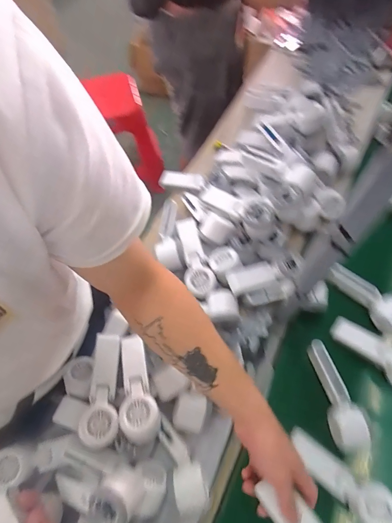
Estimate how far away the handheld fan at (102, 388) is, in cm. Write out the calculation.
Edge pixels: (100, 334), (97, 449)
True span ≈ 18.6 cm
Span in the image = √((100 − 97)² + (449 − 334)²) = 115 px
Focal length ≈ 310 px
Distance = focal length × true span ÷ span in the image = 310 × 18.6 ÷ 115 = 50.1 cm
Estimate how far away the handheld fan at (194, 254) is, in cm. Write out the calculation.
Edge pixels: (178, 221), (206, 298)
True span ≈ 16.6 cm
Span in the image = √((206 − 178)² + (298 − 221)²) = 82 px
Distance = focal length × true span ÷ span in the image = 310 × 16.6 ÷ 82 = 62.8 cm
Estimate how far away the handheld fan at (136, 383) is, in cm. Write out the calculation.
Edge pixels: (137, 335), (137, 445)
True span ≈ 18.0 cm
Span in the image = 445 − 335 = 110 px
Distance = focal length × true span ÷ span in the image = 310 × 18.0 ÷ 110 = 50.7 cm
